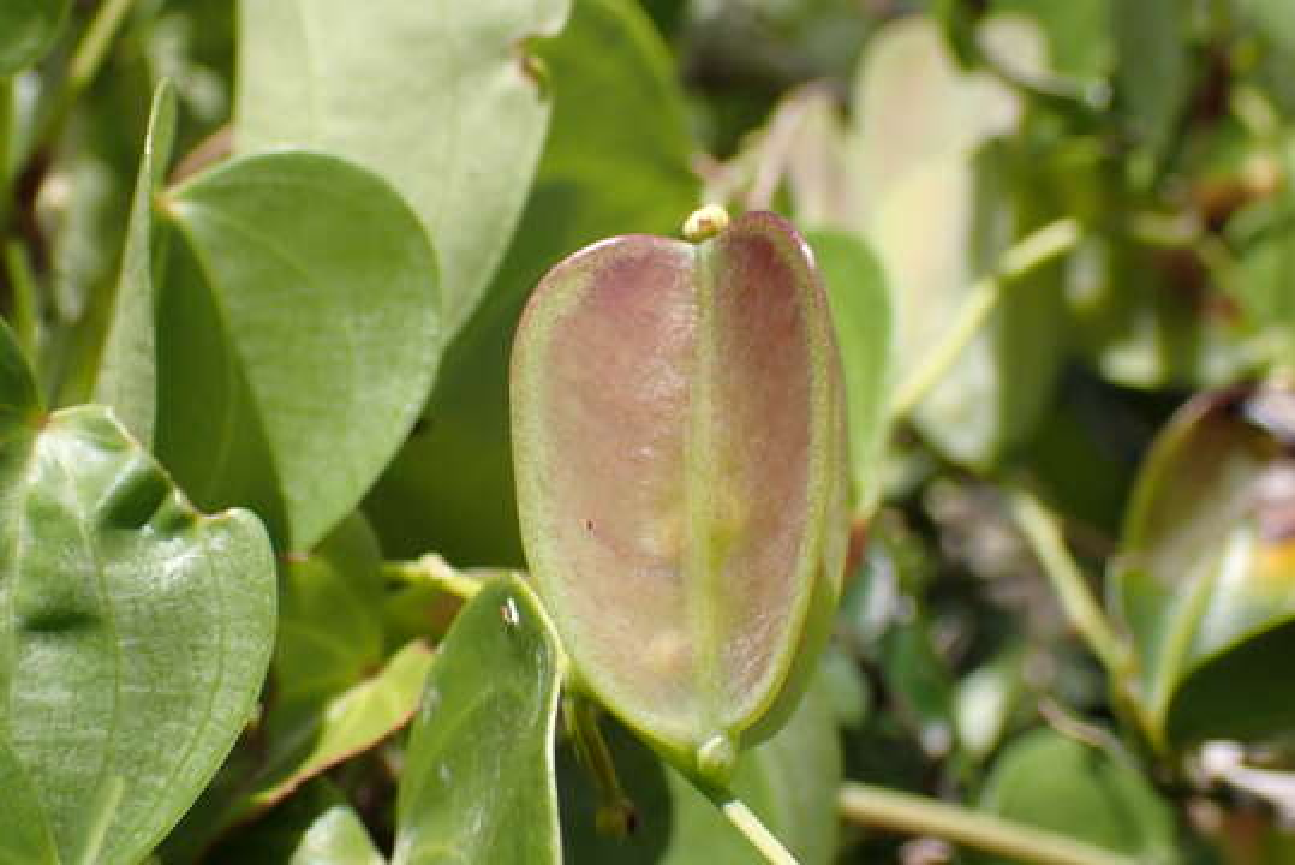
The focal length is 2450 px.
Say whether the purple-green seed pod is located less than 22 cm from the camera that shot this.
Yes.
What's the as-the-crow-flies distance from the blurred leaf near (291, 335) to the purple-green seed pod near (685, 479)? Round it.
Around 2 cm.
What is the distance between the camera and the blurred leaf near (291, 335)? Round it.
Around 10 cm.
